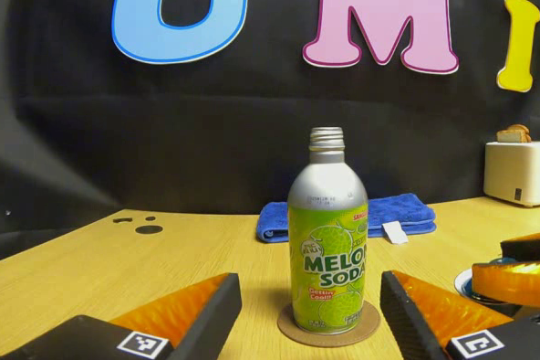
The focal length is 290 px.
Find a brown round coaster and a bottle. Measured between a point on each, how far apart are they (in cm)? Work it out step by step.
Brown round coaster: at (369, 316), depth ≈ 20.4 cm
Bottle: at (329, 195), depth ≈ 18.6 cm
Offset across the image ≈ 13.4 cm
Depth offset = 20.4 − 18.6 = 1.8 cm
Distance = √(offset across the image² + depth offset²) = √(13.4² + 1.8²) = 13.5 cm
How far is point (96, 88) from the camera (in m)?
0.435
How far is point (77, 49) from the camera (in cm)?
41.5
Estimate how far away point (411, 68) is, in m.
0.515
